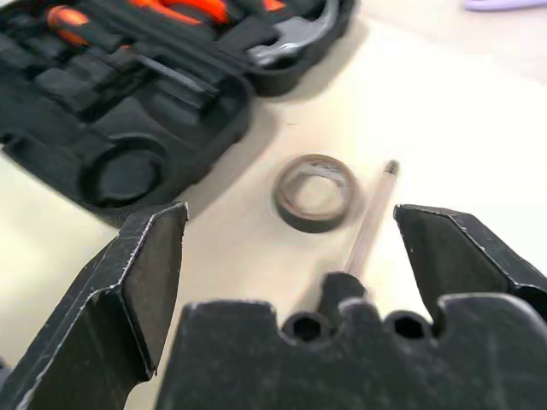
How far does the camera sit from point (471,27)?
31.2 centimetres

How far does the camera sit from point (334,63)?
28.4 centimetres

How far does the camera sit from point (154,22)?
28.0 centimetres

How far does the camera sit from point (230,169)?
23.1 centimetres

